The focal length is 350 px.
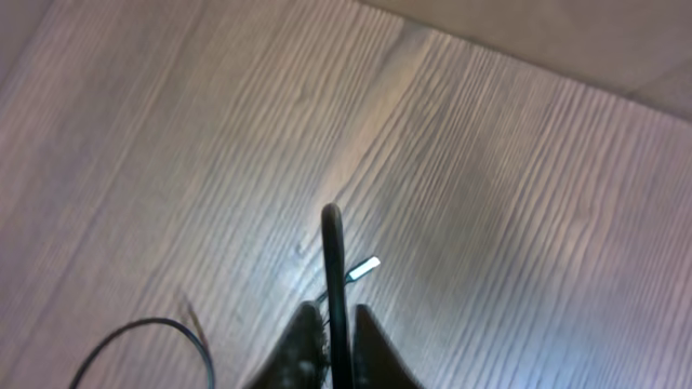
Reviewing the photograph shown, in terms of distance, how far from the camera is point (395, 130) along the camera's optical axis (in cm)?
33.7

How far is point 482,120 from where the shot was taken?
331 mm

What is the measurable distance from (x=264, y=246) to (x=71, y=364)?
217 mm

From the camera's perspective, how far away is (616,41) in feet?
0.89

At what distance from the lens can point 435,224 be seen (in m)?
0.32

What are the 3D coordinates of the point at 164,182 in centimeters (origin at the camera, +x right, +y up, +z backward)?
(-17.8, 1.1, -35.0)

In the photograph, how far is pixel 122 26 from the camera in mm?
380

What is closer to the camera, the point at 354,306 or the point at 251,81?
the point at 354,306

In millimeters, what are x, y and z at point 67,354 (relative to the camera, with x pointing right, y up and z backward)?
(-265, -156, -334)

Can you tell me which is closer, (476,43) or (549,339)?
(549,339)

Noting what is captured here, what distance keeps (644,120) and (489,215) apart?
0.17 meters

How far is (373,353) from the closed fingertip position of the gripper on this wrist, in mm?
30

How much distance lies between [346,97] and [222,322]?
0.804 ft

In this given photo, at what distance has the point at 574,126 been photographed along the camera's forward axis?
32.3cm

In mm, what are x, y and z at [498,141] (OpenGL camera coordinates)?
(146, 48, -327)

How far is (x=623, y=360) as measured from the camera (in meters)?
0.29

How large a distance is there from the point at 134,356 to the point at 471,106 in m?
0.40

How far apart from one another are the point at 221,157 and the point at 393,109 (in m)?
0.18

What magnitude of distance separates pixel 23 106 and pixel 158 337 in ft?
0.96

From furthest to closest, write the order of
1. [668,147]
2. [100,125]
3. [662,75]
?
[100,125] > [668,147] > [662,75]

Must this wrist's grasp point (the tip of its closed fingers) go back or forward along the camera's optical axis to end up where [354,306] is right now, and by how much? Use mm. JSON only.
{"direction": "forward", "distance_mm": 223}

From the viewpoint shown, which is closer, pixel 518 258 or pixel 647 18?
pixel 647 18

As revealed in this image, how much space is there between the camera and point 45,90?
37.7 cm

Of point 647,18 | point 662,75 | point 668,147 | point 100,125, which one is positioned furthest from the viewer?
point 100,125

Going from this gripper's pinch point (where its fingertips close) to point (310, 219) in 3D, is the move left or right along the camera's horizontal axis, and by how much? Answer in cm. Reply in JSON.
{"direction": "left", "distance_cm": 3.0}

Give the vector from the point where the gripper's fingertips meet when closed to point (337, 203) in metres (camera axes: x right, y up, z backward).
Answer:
(-0.004, 0.025, -0.237)

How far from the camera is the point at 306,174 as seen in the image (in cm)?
33.8
